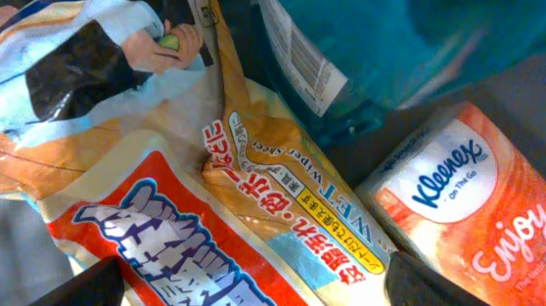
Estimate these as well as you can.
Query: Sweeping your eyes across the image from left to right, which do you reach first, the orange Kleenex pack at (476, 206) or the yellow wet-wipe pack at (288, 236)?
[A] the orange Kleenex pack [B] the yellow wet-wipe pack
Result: [B]
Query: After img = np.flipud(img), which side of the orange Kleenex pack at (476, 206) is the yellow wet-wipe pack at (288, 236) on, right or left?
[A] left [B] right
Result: [A]
